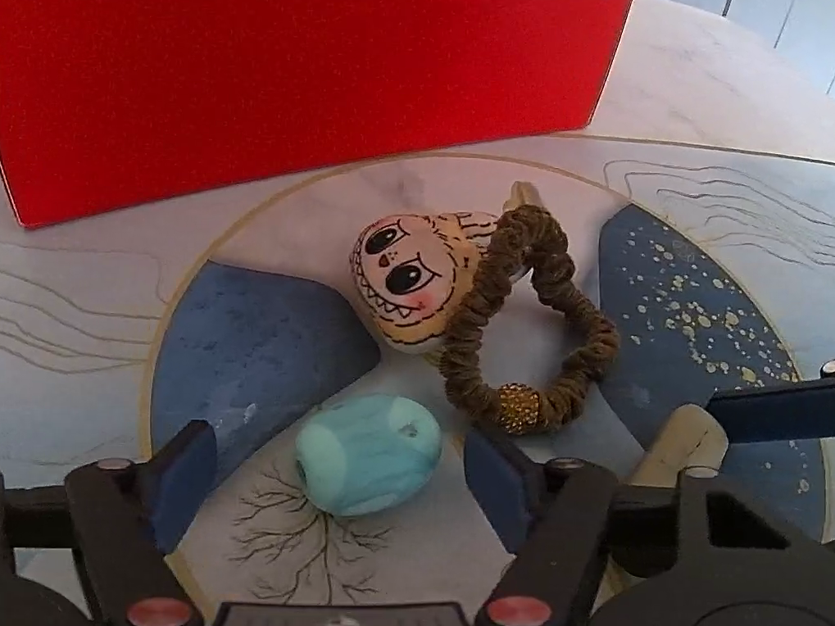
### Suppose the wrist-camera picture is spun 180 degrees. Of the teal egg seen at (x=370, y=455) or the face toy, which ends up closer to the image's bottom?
the face toy

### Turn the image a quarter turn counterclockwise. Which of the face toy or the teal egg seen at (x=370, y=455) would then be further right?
the teal egg

